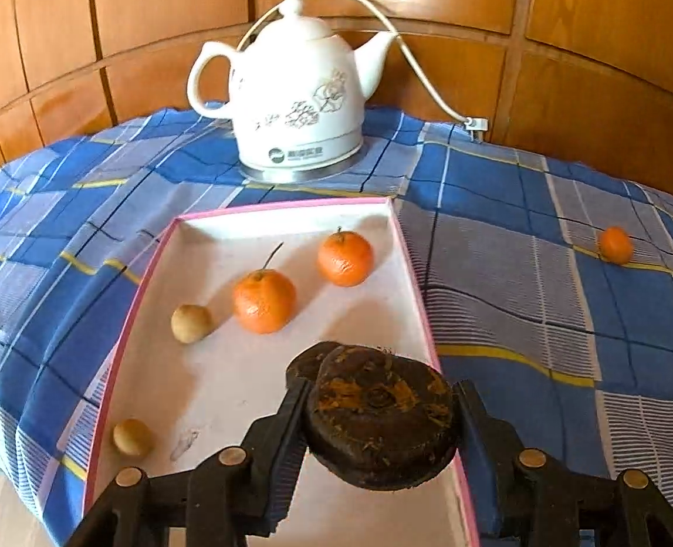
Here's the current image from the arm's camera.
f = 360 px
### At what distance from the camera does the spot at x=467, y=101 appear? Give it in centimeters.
Approximately 45.4 cm.

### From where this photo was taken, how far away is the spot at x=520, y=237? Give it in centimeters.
Approximately 30.0 cm.

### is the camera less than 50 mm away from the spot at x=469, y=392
No.

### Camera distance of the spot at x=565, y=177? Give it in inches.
Approximately 15.4 in.

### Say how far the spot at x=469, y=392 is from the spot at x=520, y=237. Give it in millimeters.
Approximately 248 mm.

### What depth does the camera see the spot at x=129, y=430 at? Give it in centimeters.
Approximately 16.0 cm.

